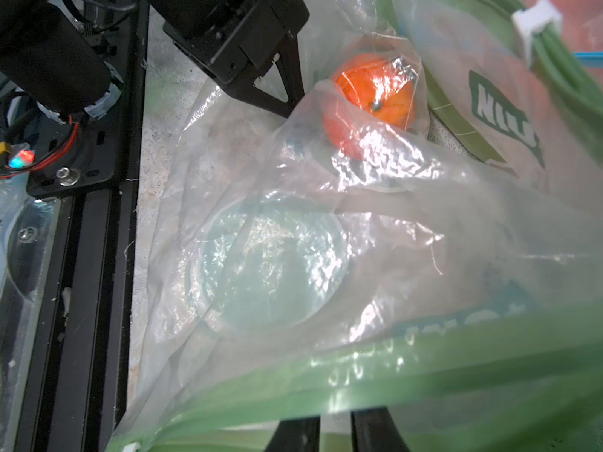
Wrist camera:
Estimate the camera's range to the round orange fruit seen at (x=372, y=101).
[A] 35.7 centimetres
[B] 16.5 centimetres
B
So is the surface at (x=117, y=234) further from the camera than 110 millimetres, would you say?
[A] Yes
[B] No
A
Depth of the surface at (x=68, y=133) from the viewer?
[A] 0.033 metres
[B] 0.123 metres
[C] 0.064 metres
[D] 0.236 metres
D
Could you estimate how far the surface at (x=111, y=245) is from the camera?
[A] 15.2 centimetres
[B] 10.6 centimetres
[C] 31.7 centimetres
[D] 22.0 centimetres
D
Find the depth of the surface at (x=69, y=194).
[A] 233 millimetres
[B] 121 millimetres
A
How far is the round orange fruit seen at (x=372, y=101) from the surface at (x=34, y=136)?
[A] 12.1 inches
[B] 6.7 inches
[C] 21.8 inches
A
